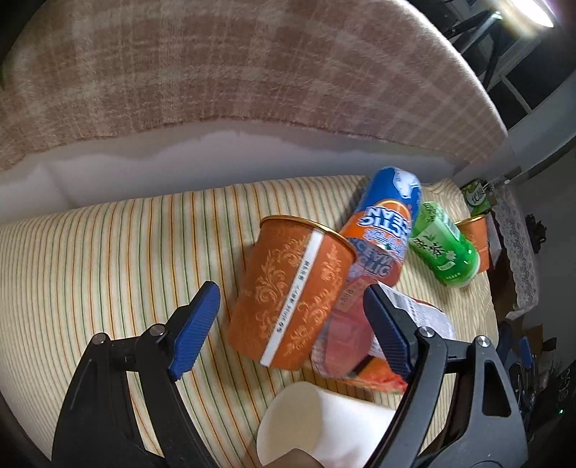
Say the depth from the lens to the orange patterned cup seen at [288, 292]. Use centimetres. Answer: Approximately 11.4 cm.
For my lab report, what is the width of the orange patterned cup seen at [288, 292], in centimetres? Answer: roughly 5.8 cm
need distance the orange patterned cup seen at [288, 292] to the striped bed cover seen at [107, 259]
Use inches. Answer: About 5.6 in.
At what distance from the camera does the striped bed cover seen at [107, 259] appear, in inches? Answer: The striped bed cover seen at [107, 259] sits about 5.1 in away.
